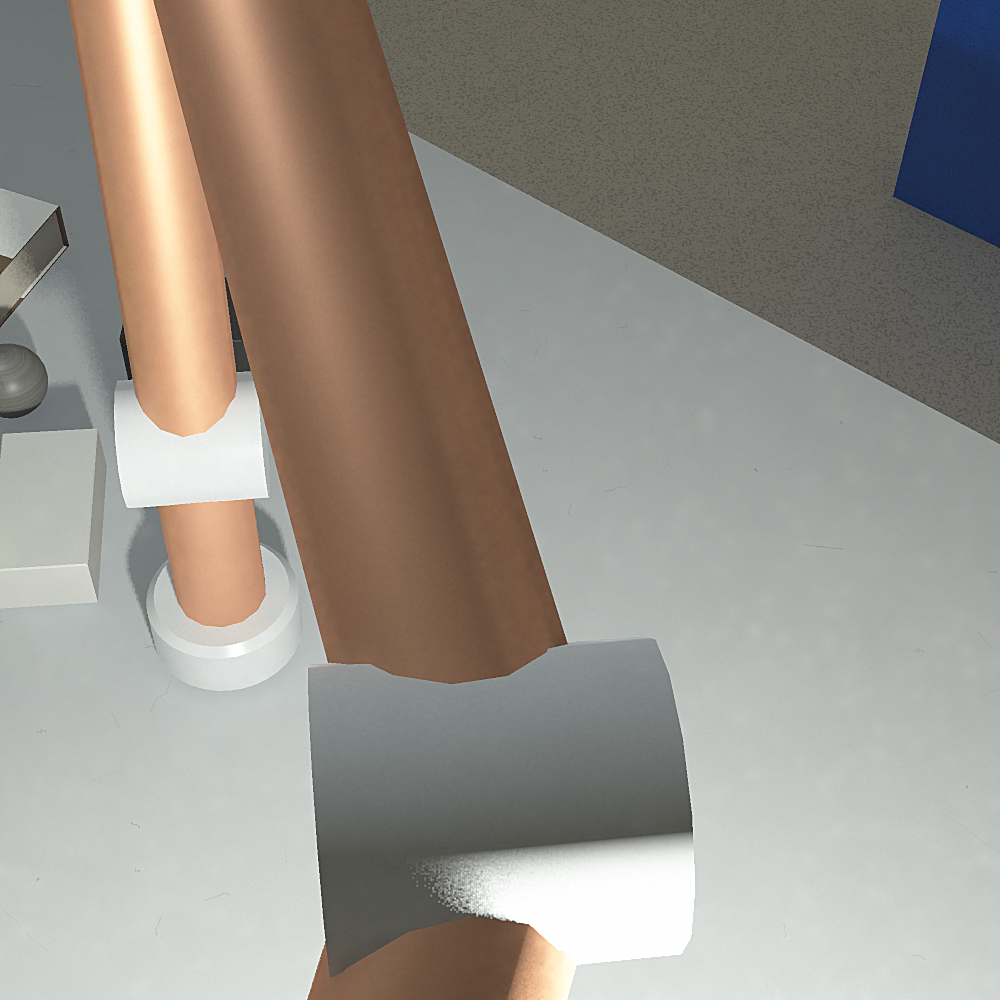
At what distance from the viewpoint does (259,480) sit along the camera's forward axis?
2.397ft

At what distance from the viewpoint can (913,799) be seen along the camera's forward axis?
805 mm

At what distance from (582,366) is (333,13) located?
643 mm

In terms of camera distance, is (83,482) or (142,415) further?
(83,482)

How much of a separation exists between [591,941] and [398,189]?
14.0 centimetres

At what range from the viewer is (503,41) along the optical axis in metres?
2.627

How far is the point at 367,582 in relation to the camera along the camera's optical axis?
29.7 cm

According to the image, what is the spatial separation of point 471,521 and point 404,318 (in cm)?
4.0

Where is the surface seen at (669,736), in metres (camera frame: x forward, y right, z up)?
(0.281, 0.027, -0.038)

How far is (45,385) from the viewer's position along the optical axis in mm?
933

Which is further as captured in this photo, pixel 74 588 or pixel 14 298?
pixel 14 298

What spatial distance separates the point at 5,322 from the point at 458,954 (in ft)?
2.568

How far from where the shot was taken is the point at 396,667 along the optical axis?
0.958 ft

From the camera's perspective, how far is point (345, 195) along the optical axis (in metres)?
0.320

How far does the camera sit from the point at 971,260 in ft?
7.670

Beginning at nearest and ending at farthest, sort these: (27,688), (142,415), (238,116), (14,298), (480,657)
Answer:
(480,657)
(238,116)
(142,415)
(27,688)
(14,298)

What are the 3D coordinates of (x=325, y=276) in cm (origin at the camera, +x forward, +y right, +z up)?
(31.4, -3.1, 4.0)
